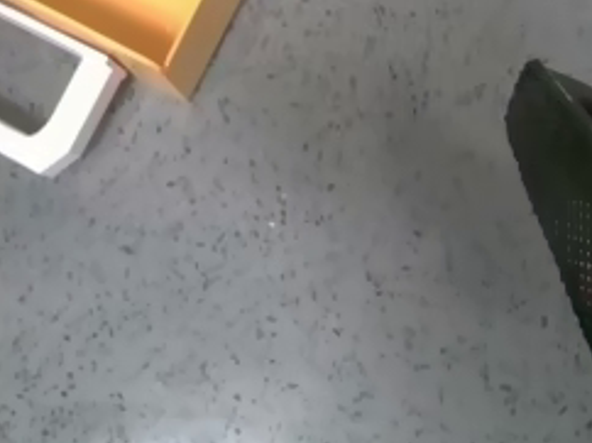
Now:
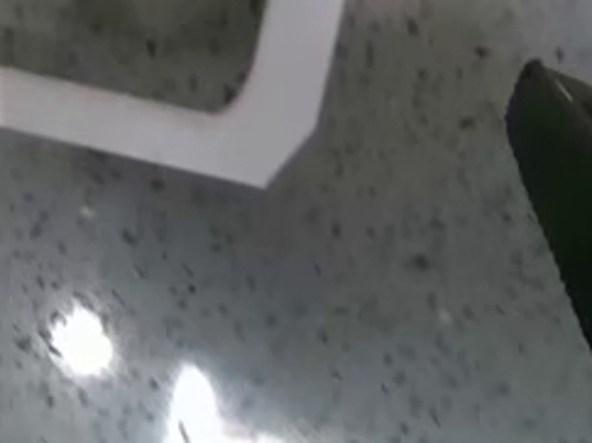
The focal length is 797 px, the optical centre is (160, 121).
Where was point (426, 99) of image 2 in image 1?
[155, 165]
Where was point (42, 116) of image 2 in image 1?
out of view
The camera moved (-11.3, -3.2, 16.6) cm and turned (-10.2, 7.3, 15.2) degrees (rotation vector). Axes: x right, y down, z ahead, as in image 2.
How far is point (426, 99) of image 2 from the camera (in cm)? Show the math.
Match in image 1: (155, 165)
Lens distortion: small
Corrected for the turn = (155, 165) rotated by (10.2, -7.3, -15.2) degrees = (46, 37)
Disparity in x = 46 − 426 = -380 px
Pixels from centre = 46 − 160 = -114 px
Depth = (focal length × move right − pixels from centre × move ahead) / disparity = (797 × (-11.3) − (-114) × 16.6) / (-380) = (-9006.1 − (-1892.4)) / (-380) = -7113.7 / (-380) = 18.7 cm
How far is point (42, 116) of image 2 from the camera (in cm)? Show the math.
Match in image 1: out of view, so can't triangulate
Depth ≈ 16.2 cm
